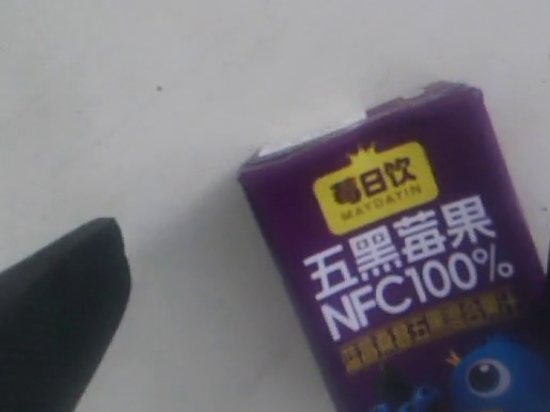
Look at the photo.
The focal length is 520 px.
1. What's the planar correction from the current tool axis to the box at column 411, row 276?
Right by 1.2 cm, up by 1.4 cm
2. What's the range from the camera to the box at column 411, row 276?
10.2 cm
